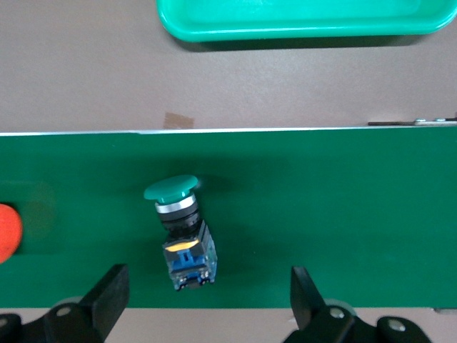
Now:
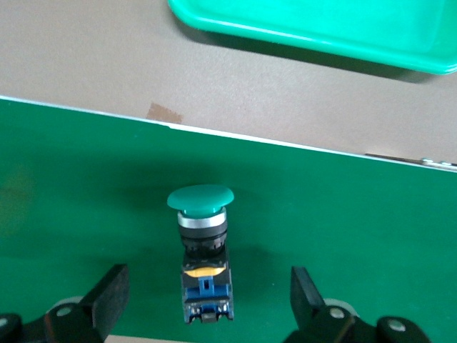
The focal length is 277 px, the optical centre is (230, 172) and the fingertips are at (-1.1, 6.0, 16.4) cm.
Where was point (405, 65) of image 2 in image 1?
[391, 32]
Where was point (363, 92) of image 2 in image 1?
[356, 65]
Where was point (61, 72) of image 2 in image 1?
[88, 101]
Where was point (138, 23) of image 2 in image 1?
[143, 46]
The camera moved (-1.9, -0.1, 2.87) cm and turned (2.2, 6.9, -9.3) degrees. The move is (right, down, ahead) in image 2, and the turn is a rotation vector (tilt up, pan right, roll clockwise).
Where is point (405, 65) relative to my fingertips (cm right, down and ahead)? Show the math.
Same point in image 1: (391, 32)
Lens distortion: small
Corrected for the turn = (391, 32) rotated by (-2.2, -6.9, 9.3) degrees = (365, 76)
Shift in x = 365 − 405 = -40 px
Pixels from centre = 365 − 230 = 135 px
Depth = (focal length × move right − pixels from centre × move ahead) ÷ shift = (277 × (-1.9) − 135 × 2.87) ÷ (-40) = (-526.3 − 387.45) ÷ (-40) = -913.75 ÷ (-40) = 22.8 cm
Right of the camera ≈ 14.6 cm
Down from the camera ≈ -8.9 cm
From the fingertips = (right, down, depth) − fingertips = (14.6, -8.9, 22.8) − (-1.1, 6.0, 16.4) = (15.7, -14.9, 6.4) cm
Between the fingers? no
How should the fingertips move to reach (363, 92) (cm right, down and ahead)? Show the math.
Same point in image 1: (356, 65)
Lens distortion: small
Corrected for the turn = (356, 65) rotated by (-2.2, -6.9, 9.3) degrees = (330, 100)
Shift in x = 330 − 363 = -33 px
Pixels from centre = 330 − 230 = 100 px
Depth = (focal length × move right − pixels from centre × move ahead) ÷ shift = (277 × (-1.9) − 100 × 2.87) ÷ (-33) = (-526.3 − 287) ÷ (-33) = -813.3 ÷ (-33) = 24.6 cm
Right of the camera = (x − centre x) × depth ÷ focal length = (363 − 230) × 24.6 ÷ 277 = 11.8 cm
Down from the camera = (y − centre y) × depth ÷ focal length = (92 − 172) × 24.6 ÷ 277 = -7.1 cm
From the fingertips = (right, down, depth) − fingertips = (11.8, -7.1, 24.6) − (-1.1, 6.0, 16.4) = (12.9, -13.1, 8.2) cm
Between the fingers? no
